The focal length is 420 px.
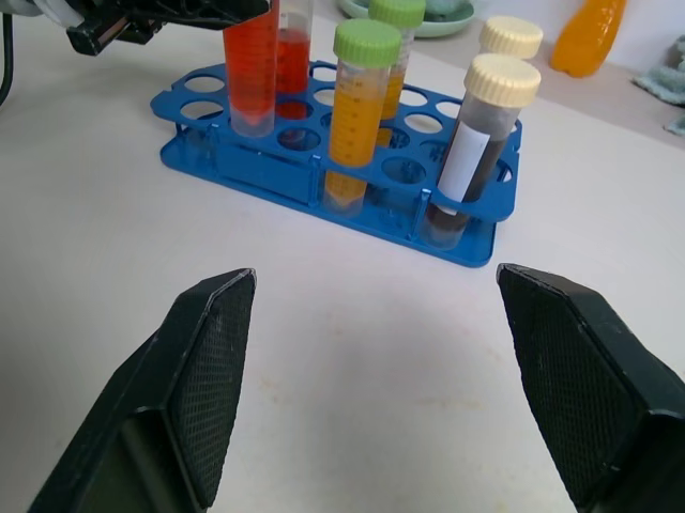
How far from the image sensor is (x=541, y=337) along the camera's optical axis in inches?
3.21

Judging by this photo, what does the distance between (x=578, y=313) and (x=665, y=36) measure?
2.121ft

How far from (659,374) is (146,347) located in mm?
75

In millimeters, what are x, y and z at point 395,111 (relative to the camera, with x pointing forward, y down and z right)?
(303, -101, 41)

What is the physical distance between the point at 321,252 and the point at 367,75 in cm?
10.6

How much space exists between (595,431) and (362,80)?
196 mm

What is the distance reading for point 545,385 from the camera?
79mm

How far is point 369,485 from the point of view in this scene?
180 mm

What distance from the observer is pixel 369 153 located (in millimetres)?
257

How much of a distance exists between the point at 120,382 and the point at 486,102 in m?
0.203

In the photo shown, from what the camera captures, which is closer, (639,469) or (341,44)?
(639,469)

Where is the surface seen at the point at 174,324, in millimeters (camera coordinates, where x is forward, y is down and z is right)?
(68, 11, -26)

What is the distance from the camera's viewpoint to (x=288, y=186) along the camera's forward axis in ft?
0.905

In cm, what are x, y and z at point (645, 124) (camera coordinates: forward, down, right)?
(46.0, -14.0, 33.4)

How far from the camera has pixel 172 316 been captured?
0.070m

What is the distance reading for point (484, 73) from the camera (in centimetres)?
20.3

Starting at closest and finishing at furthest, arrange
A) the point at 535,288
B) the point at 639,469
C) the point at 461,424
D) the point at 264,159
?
1. the point at 639,469
2. the point at 535,288
3. the point at 461,424
4. the point at 264,159

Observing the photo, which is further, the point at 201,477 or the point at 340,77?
the point at 340,77

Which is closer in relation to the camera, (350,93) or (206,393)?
(206,393)

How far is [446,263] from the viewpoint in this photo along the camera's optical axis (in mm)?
275

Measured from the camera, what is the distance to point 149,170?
297 mm

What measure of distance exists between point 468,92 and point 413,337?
0.131 metres

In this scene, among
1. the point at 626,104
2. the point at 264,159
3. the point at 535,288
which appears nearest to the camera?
the point at 535,288
